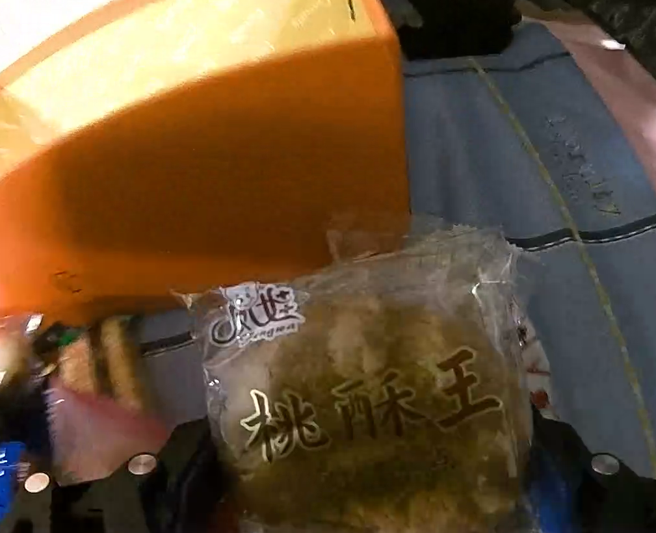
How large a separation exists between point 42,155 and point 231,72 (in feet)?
0.241

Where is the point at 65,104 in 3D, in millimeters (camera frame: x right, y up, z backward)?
(-253, 152, -298)

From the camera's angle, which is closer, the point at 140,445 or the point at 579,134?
the point at 140,445

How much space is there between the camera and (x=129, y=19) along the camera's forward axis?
0.250 meters

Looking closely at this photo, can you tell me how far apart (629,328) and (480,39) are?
9.84 inches

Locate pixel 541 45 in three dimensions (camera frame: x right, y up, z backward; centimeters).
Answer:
(17.6, 19.3, -26.9)

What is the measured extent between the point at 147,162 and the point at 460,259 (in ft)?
0.337

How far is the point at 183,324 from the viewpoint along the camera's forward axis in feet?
0.662

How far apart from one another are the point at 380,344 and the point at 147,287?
0.476 ft

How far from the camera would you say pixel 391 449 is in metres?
0.074

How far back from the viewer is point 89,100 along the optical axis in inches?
11.88

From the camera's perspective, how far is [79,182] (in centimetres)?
12.2

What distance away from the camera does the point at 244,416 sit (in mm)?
80

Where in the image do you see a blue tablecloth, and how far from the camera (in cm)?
(504, 175), 21.3 cm

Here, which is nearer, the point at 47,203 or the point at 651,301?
the point at 47,203

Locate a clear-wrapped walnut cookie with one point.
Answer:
[380, 448]

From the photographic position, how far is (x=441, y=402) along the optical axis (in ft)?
0.247

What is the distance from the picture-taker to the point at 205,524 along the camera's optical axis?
0.075 metres

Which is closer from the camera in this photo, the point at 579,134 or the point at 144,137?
the point at 144,137
